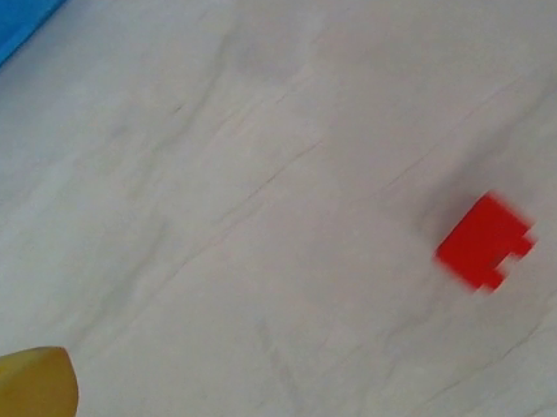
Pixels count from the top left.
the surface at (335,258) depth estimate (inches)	9
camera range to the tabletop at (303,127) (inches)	9
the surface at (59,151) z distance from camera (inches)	11
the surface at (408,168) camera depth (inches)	9
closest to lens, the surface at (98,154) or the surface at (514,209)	surface at (514,209)
